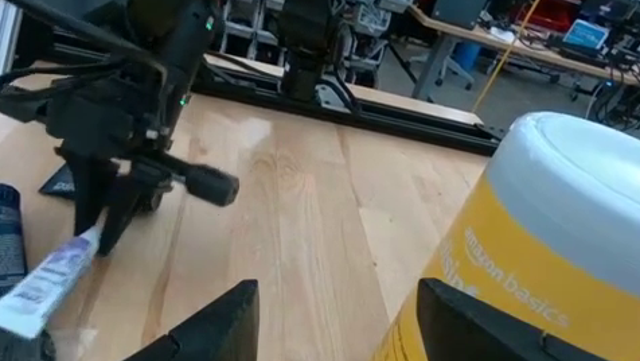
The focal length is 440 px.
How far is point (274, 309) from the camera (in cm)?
35.3
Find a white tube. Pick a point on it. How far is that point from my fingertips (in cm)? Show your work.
Where the fingertips would meet: pixel (338, 295), depth ≈ 10.9 cm
White tube: pixel (39, 290), depth ≈ 28.7 cm
Forward = object depth - fingertip depth = 28.7 - 10.9 = 17.8 cm
Right of the fingertips ≈ -18.0 cm
Down from the fingertips ≈ 2.7 cm
Straight-line distance = √(forward² + right² + down²) = √(17.8² + (-18.0)² + 2.7²) = 25.5 cm
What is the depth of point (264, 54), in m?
2.179
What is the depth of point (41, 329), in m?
0.276
